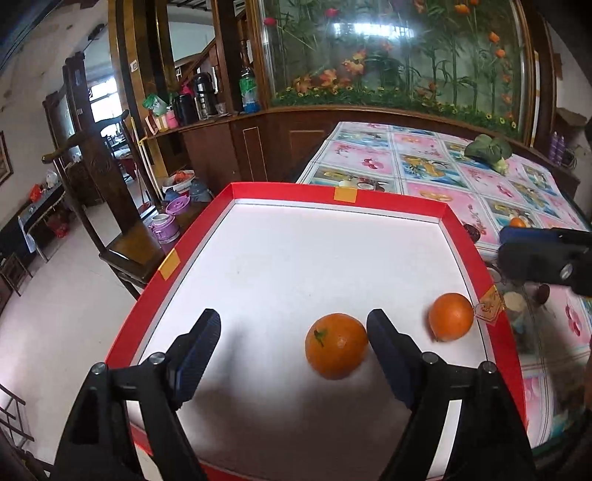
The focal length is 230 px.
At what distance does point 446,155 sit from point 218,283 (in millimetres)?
551

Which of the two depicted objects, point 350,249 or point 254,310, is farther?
point 350,249

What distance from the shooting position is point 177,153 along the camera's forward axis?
1718 millimetres

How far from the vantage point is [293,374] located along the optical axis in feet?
0.409

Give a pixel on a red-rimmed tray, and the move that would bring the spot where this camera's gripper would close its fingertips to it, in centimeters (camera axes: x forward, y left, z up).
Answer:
[381,198], offset (10.0, -9.6, 9.0)

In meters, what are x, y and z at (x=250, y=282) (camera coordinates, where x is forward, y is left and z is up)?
(0.179, 0.035, -0.026)

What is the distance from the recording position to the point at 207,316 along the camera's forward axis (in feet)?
0.337

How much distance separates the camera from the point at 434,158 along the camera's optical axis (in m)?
0.403

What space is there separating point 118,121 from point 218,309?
41.38 inches

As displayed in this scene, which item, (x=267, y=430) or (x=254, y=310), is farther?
(x=254, y=310)

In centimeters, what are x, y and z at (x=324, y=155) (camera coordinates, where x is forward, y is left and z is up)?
(38.7, -5.6, 17.1)

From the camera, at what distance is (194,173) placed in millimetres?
1556

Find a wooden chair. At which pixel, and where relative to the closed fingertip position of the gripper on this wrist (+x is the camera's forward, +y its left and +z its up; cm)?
(114, 205), offset (58.6, 74.3, 21.8)

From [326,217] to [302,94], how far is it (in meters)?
1.305

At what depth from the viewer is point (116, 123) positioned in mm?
660

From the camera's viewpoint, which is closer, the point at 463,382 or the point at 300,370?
the point at 463,382

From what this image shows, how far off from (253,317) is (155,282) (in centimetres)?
8.2

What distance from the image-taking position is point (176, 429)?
1.58 inches

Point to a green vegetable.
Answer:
(487, 149)

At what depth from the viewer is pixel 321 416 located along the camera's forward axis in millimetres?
104
